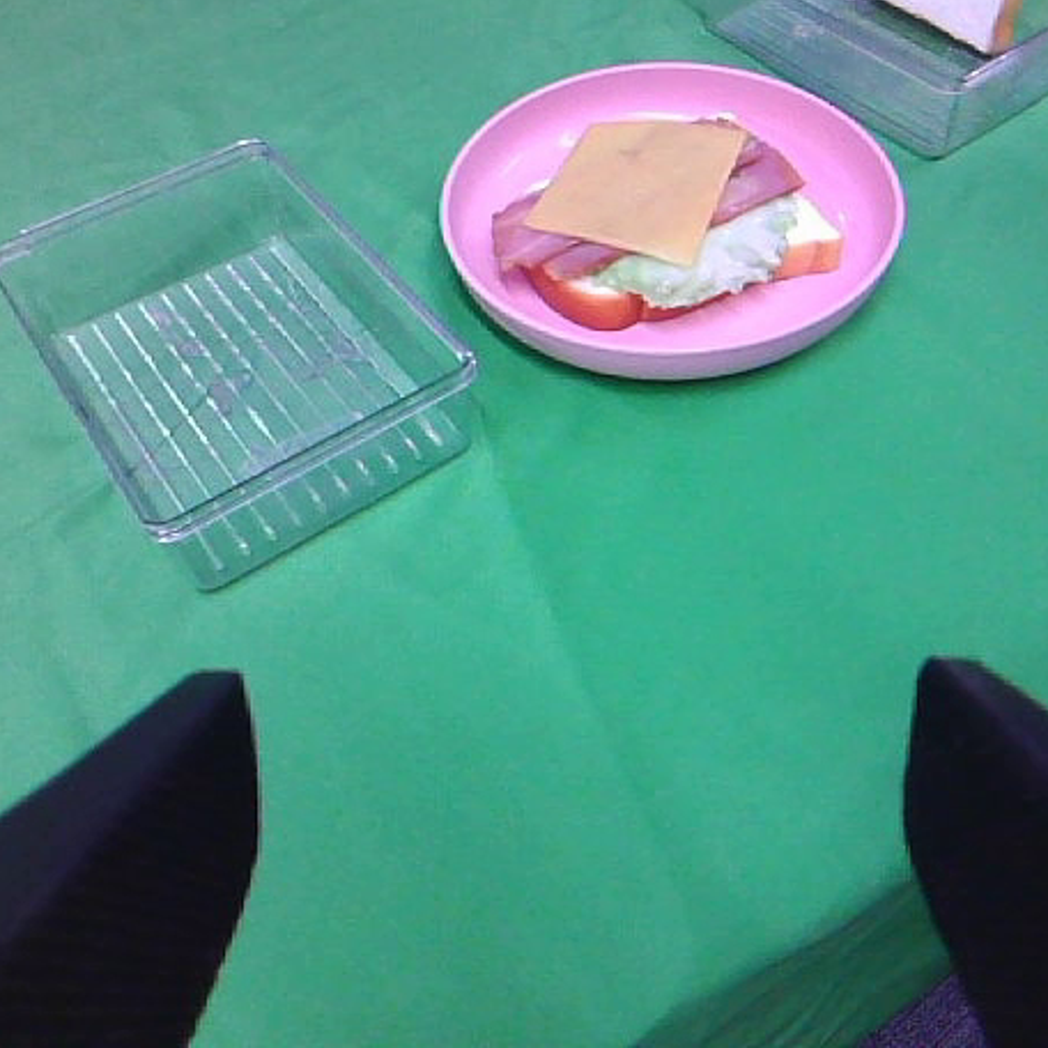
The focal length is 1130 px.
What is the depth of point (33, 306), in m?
0.51
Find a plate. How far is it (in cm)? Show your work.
Location: (748, 329)
Edge pixels: (442, 220), (902, 220)
Apparent size = 902 - 442 = 460 px
Actual size ~ 20.8 cm
Depth = focal length * actual size / apparent size = 1130 * 20.8 / 460 = 51.1 cm
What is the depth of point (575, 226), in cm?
50.7
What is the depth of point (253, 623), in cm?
41.8
